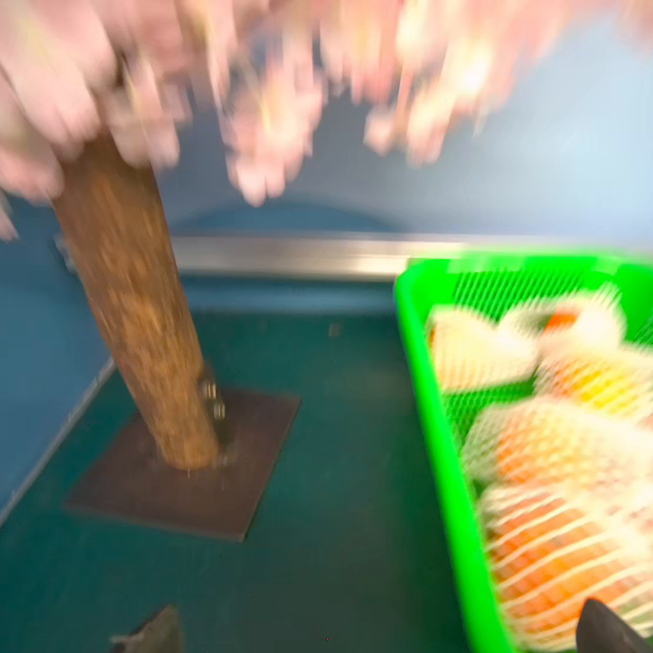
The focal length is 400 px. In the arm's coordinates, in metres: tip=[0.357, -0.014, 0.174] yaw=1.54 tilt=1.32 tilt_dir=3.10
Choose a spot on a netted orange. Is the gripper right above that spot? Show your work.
Netted orange: pixel (556, 551)
Where the gripper would land: below the picture
Error right in the picture ≈ 0.094 m
Error up in the picture ≈ 0.060 m
Picture right, in the arm's axes = (cos(yaw), sin(yaw)) = (cos(1.54), sin(1.54)) = (0.031, 1.000)
Picture up, in the arm's axes = (-sin(yaw), cos(yaw)) = (-1.000, 0.031)
Move = error right × picture right + error up × picture up = 0.094 × (0.031, 1.000) + 0.060 × (-1.000, 0.031) = (-0.057, 0.096) m
New position = tip + move = (0.357, -0.014) + (-0.057, 0.096) = (0.300, 0.082) m
Length of the move = √((-0.057)² + 0.096²) = 0.112 m
Lined up (within 0.02 m)? 0.112 ≥ 0.02, so no
